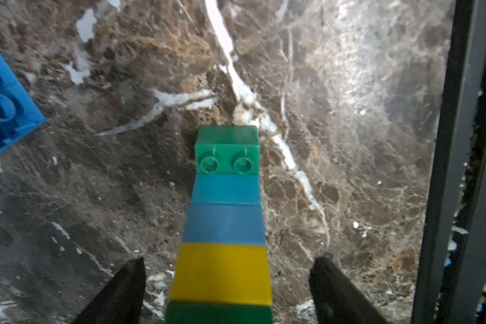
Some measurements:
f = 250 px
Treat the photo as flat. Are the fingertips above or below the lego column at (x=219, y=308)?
above
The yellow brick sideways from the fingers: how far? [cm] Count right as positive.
-0.1
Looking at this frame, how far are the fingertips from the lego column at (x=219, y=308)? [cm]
2.2
